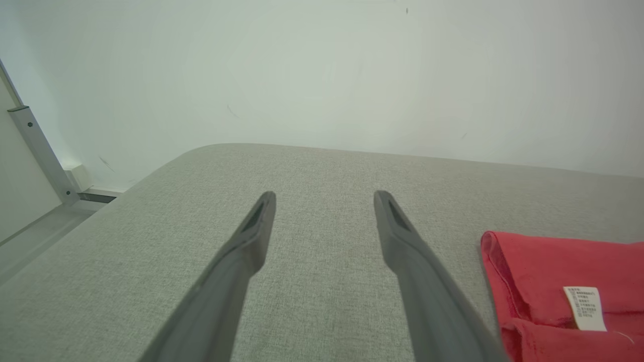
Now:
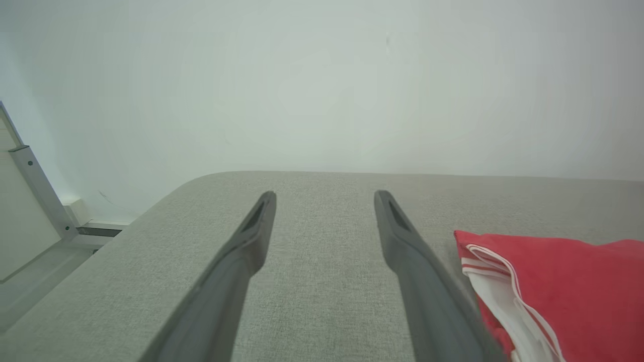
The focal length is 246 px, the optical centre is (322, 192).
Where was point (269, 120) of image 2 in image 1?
[276, 91]
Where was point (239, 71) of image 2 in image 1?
[246, 36]
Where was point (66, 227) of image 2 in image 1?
[67, 192]
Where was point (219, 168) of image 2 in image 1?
[222, 139]
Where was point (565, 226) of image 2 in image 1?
[584, 219]
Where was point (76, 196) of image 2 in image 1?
[77, 161]
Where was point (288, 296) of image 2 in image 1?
[286, 272]
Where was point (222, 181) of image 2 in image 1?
[223, 151]
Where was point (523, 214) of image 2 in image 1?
[540, 204]
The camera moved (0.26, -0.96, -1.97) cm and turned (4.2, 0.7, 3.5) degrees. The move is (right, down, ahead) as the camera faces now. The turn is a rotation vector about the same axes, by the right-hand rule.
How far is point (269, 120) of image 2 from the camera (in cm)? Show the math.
Same point in image 1: (276, 91)
Lens distortion: small
With the camera's turn undone = (276, 91) rotated by (-4.2, -0.7, -3.5) degrees = (269, 114)
Parallax in y = 114 − 120 = -6 px, too small to triangulate
Depth ≈ 63.5 cm
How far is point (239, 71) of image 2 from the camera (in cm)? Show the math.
Same point in image 1: (246, 36)
Lens distortion: small
With the camera's turn undone = (246, 36) rotated by (-4.2, -0.7, -3.5) degrees = (237, 64)
Parallax in y = 64 − 71 = -7 px, too small to triangulate
Depth ≈ 58.8 cm
